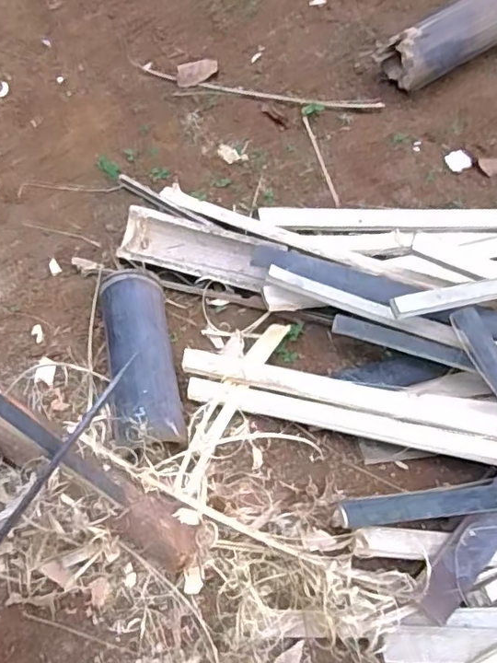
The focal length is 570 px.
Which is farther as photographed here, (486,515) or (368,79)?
(368,79)

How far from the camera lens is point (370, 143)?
1.08 m

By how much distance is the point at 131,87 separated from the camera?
103.7cm

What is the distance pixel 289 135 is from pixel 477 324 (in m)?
0.51

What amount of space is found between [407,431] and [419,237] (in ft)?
1.15

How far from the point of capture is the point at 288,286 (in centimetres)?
79.8

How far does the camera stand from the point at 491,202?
1072 mm

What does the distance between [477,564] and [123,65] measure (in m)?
0.98

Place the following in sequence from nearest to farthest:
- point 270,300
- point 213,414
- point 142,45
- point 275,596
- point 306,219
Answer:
1. point 275,596
2. point 213,414
3. point 270,300
4. point 306,219
5. point 142,45

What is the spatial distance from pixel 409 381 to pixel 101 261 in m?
0.47

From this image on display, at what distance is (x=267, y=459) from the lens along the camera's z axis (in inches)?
29.79

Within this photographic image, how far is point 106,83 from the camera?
1.03 m

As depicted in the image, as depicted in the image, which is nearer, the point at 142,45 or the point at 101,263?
the point at 101,263

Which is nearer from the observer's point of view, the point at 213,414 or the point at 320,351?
the point at 213,414

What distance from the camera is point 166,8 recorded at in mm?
1164

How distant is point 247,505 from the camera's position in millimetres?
714

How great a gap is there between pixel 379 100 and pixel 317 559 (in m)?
0.85

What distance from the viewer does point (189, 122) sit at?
102.5 centimetres

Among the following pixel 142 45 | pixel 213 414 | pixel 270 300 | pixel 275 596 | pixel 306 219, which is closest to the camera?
pixel 275 596

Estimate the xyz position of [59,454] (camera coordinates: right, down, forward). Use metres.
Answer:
(-0.162, 0.105, 0.473)

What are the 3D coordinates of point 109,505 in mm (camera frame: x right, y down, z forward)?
(-151, 187, 603)

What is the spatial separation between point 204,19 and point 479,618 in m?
1.13

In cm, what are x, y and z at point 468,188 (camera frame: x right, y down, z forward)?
(38.9, -25.6, 107.9)
